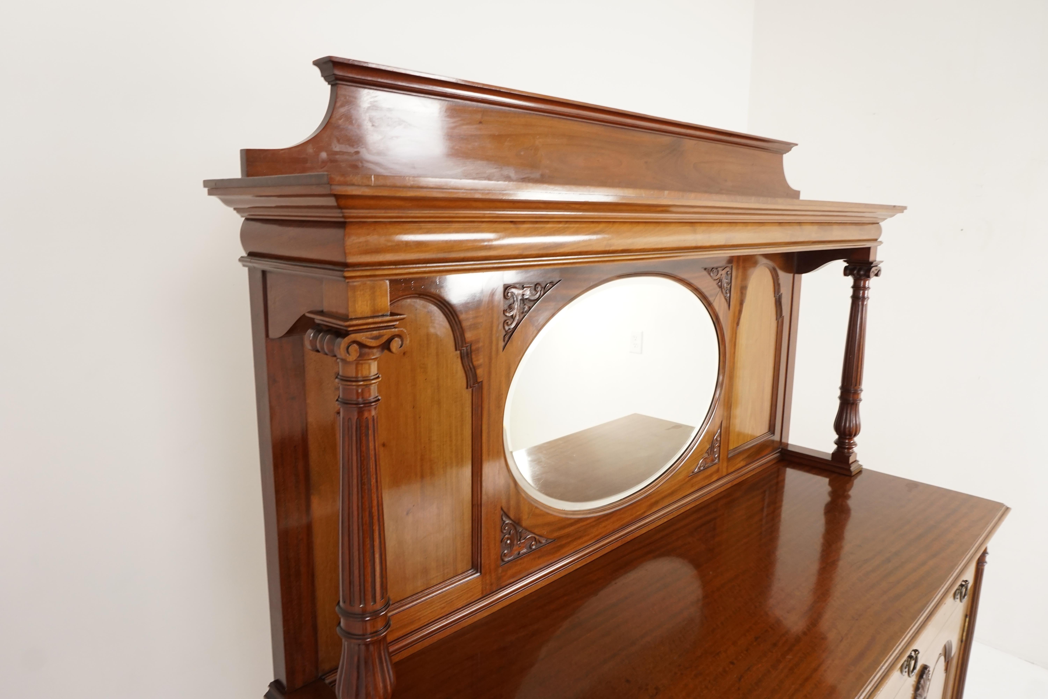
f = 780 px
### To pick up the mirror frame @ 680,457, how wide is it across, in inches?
Approx. 23.6 inches

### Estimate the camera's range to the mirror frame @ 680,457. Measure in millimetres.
Approx. 1816 millimetres

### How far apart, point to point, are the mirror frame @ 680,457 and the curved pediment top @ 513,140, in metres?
Approx. 0.871 metres

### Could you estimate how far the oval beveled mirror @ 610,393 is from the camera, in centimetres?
Approx. 164.4 centimetres

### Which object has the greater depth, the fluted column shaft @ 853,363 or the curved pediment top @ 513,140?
The fluted column shaft

